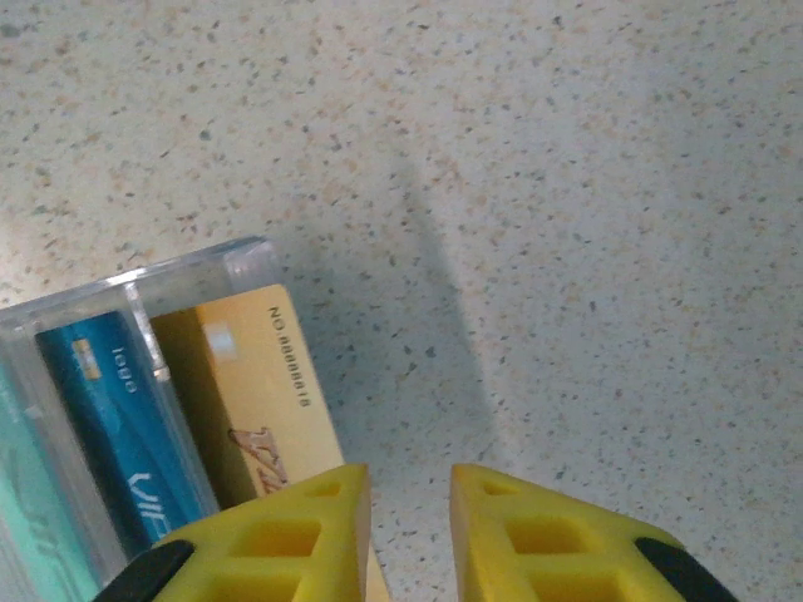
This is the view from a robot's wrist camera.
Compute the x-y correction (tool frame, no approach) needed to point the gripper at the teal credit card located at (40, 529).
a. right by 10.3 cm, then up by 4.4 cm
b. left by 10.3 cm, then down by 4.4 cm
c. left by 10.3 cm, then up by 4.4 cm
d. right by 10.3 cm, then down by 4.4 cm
b.
